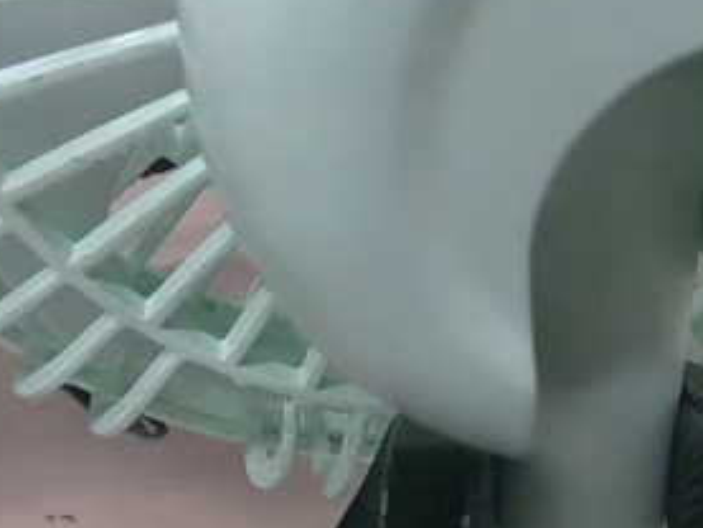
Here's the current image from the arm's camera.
distance camera to point 62,257	0.081 metres.
point 209,262 depth (from camera)	0.082 metres.
point 605,265 observed depth	0.066 metres.
distance camera to point 694,234	0.068 metres.
point 602,272 distance to camera	0.066 metres.
depth at point 549,450	0.077 metres.
